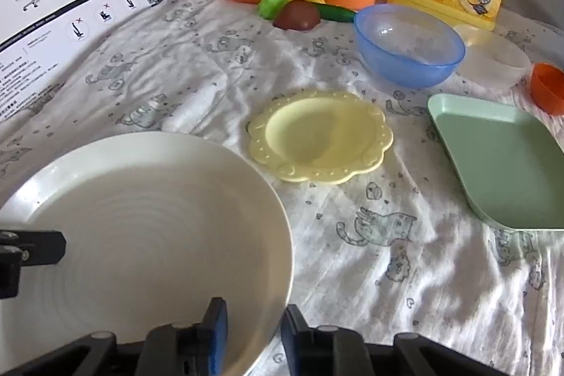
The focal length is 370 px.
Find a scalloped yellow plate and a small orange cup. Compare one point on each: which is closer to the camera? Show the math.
Scalloped yellow plate: pixel (321, 135), depth ≈ 25.1 cm
Small orange cup: pixel (556, 88), depth ≈ 29.3 cm
Compare the depths: 25.1 < 29.3
Closer: scalloped yellow plate
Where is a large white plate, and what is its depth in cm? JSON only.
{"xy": [140, 217], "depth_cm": 19.5}
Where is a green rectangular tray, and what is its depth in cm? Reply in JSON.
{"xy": [506, 162], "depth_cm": 24.6}
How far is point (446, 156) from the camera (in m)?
0.24
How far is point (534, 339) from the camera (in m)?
0.16
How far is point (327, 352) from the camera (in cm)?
9.4
